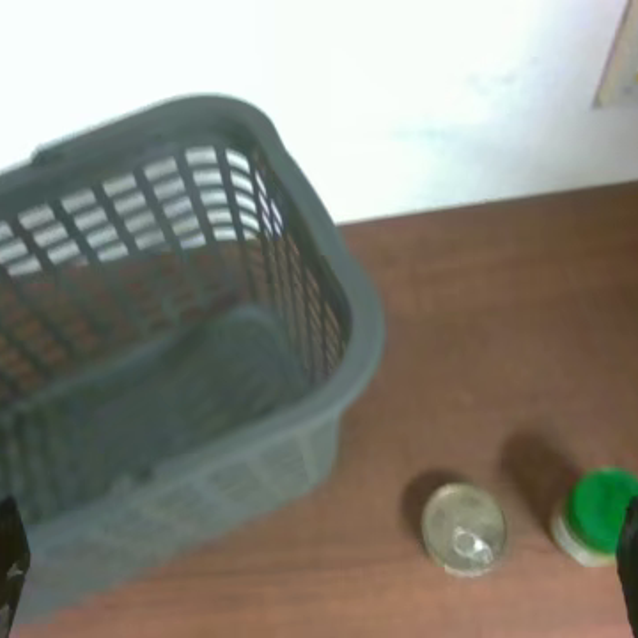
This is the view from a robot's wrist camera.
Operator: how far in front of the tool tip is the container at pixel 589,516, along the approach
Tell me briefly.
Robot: 0.278 meters forward.
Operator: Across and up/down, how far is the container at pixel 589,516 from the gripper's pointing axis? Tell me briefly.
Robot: You'd move 0.207 meters to the right and 0.262 meters down.
